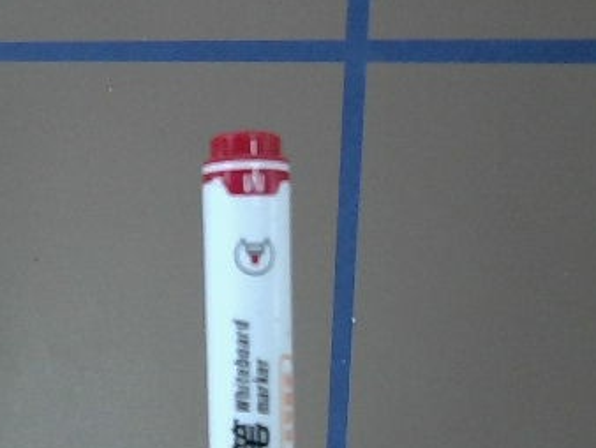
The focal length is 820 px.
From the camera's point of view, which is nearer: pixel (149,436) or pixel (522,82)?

pixel (522,82)

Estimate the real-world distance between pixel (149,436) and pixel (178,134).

168 millimeters

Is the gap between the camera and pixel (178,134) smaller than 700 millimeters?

yep

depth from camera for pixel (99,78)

418 millimeters

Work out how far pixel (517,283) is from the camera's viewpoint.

388 millimeters

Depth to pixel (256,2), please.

394 millimeters

